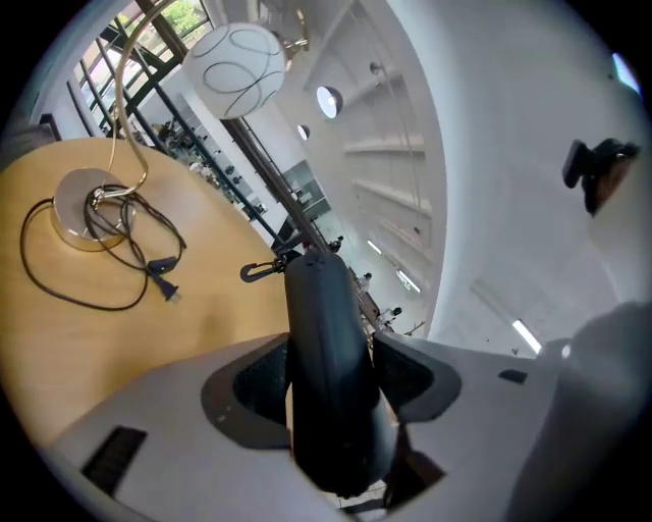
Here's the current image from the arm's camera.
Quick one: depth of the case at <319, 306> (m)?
Close to 0.10 meters.
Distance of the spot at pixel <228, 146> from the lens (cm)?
About 377 centimeters from the camera.
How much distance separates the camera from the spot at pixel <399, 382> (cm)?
The camera is 7 centimeters from the spot at pixel <399, 382>.
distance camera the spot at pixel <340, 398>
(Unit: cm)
The spot at pixel <340, 398> sits about 8 centimeters away.
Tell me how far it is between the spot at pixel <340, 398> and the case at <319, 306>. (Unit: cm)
Around 6 centimeters.
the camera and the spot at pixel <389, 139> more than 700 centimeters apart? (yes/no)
No
